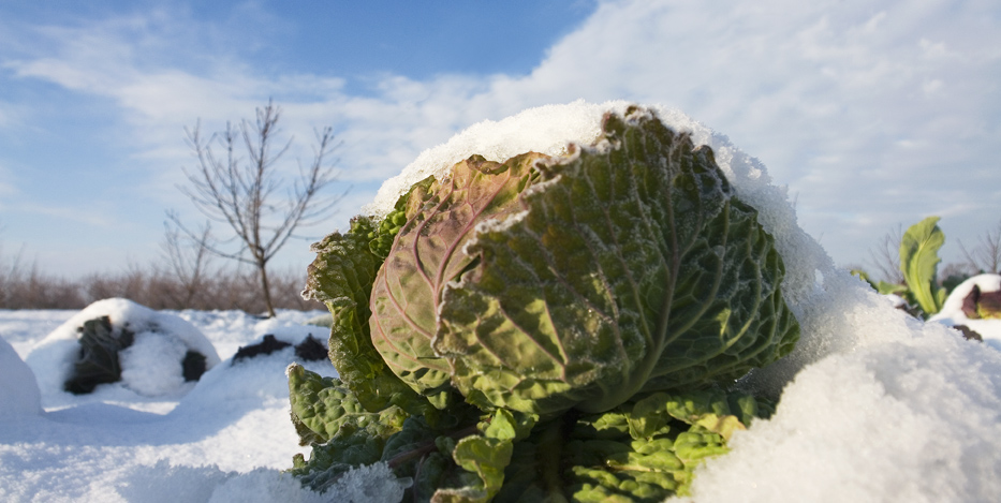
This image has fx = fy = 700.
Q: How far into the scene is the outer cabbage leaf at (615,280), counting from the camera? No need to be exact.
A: ~31 centimeters
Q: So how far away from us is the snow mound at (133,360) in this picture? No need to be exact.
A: ~107 centimeters
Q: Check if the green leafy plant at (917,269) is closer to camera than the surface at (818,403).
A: no
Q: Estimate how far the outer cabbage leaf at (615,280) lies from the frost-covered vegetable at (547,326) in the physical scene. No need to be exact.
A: ~4 centimeters
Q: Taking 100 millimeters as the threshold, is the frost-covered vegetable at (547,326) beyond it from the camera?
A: yes
